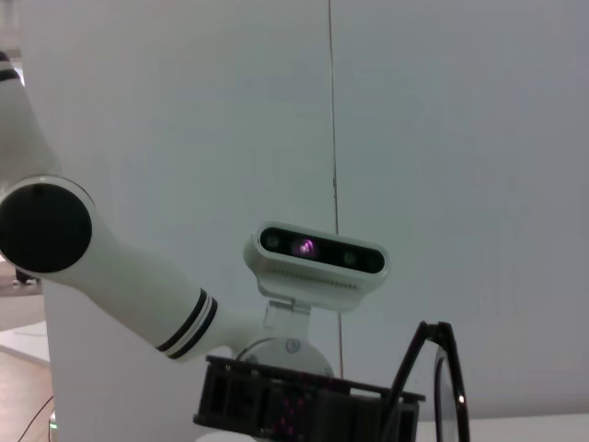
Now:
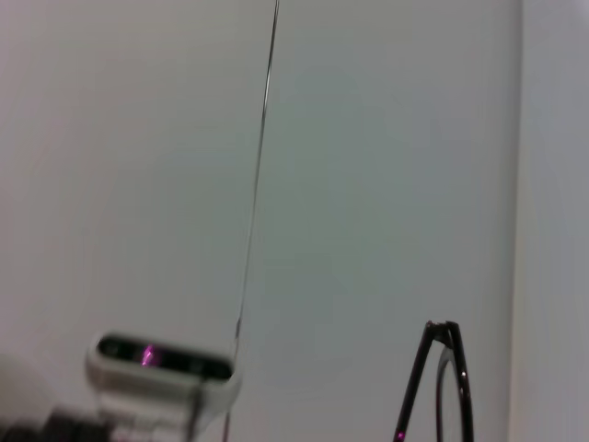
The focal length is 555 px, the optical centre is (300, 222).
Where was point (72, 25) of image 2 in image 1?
out of view
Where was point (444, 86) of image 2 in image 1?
out of view
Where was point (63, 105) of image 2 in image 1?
out of view
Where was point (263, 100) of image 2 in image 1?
out of view
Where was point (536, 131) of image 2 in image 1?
out of view
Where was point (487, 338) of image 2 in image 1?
out of view
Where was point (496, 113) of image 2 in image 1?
out of view
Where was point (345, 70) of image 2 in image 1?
out of view
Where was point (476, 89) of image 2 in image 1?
out of view
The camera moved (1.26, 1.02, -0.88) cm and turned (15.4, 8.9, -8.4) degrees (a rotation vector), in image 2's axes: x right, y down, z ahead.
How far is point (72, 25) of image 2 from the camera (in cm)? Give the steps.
Match in image 1: out of view, so can't triangulate
Depth by eye: about 64.8 cm
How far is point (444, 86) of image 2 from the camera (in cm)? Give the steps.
Match in image 1: out of view, so can't triangulate
Depth by eye: about 69.2 cm
